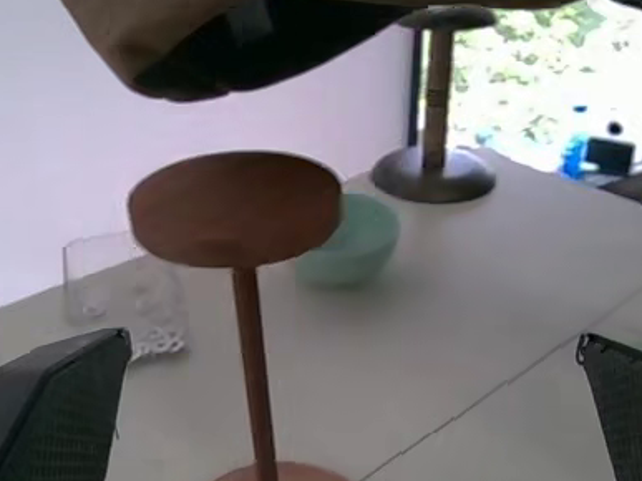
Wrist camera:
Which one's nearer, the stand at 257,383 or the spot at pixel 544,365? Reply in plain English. Of the stand at 257,383 and the spot at pixel 544,365, the lower depth value goes to the stand at 257,383.
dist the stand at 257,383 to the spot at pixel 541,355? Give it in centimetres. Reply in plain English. The real-world distance between the stand at 257,383 and the spot at pixel 541,355 is approximately 32.1 cm.
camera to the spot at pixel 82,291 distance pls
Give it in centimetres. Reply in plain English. Looking through the camera, the spot at pixel 82,291 is about 62.6 cm away.
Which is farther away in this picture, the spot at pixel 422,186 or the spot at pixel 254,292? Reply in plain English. Between the spot at pixel 422,186 and the spot at pixel 254,292, the more distant from the lens is the spot at pixel 422,186.
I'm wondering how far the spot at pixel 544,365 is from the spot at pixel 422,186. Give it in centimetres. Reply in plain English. Between the spot at pixel 422,186 and the spot at pixel 544,365, the distance is 33.7 cm.
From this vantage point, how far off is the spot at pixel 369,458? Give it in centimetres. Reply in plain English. The spot at pixel 369,458 has a depth from the camera of 46.0 cm.
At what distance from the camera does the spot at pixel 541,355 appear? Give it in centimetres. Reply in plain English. The z-distance from the camera to the spot at pixel 541,355 is 56.0 cm.
